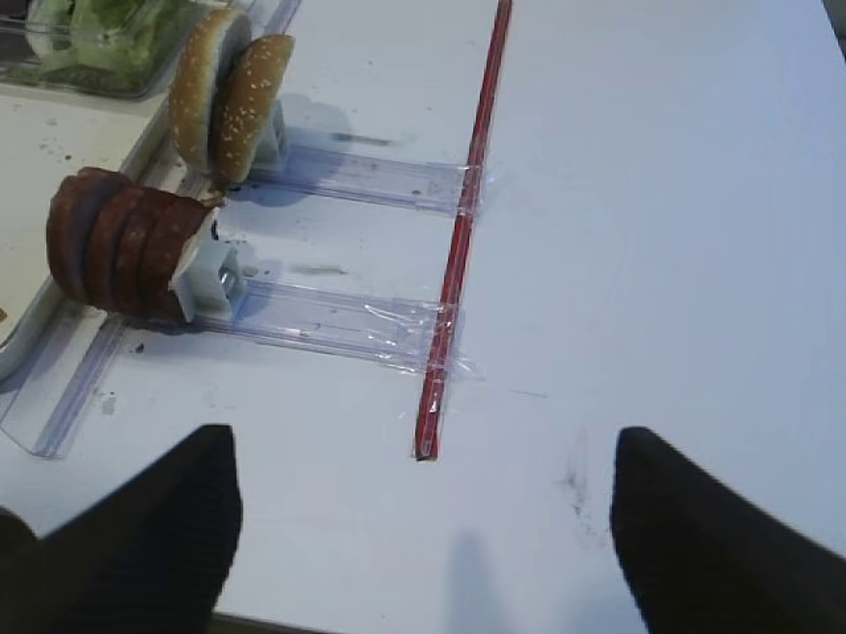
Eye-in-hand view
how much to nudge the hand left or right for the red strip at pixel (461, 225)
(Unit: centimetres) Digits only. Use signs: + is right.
2.2
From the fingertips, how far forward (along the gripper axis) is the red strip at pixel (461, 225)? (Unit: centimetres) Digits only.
25.8
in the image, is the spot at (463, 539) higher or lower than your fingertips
lower
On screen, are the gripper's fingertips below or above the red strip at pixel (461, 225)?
below
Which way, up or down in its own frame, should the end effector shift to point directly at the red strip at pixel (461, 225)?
down
